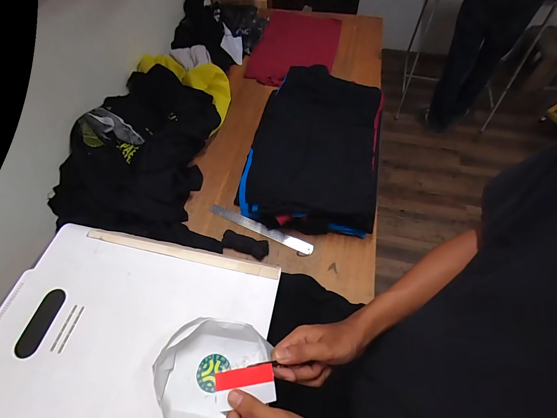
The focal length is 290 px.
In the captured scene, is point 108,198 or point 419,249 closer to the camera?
point 108,198

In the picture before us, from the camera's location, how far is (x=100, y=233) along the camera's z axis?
0.629 meters

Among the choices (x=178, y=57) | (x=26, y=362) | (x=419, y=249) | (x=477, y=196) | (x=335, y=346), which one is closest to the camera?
(x=335, y=346)

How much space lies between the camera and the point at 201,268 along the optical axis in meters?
0.591

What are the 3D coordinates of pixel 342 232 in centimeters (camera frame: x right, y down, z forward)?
(17.9, 6.4, 79.7)

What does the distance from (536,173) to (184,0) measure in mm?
1426

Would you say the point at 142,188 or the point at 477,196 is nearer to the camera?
the point at 142,188

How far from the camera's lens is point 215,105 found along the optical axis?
1.011m

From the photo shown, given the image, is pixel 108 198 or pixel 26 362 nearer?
pixel 26 362

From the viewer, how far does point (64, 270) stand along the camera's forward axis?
588mm

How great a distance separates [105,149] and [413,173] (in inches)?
69.31

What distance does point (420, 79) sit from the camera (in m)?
2.160

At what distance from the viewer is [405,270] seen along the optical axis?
5.150 feet

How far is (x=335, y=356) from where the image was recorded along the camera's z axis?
360mm

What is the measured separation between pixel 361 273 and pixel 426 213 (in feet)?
3.921

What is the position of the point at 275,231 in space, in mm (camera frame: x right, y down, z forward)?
(-7, 63, 811)

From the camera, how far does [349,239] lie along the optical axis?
2.647 ft

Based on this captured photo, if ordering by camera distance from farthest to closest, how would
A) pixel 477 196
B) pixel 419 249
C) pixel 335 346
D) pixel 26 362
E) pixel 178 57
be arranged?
pixel 477 196 > pixel 419 249 > pixel 178 57 > pixel 26 362 > pixel 335 346

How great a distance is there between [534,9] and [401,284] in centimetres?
214.8

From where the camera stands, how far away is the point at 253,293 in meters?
0.567

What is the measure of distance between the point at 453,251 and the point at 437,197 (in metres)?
1.584

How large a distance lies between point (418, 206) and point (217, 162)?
1341mm

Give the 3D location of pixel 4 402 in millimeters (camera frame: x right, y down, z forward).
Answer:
(-454, 320, 474)
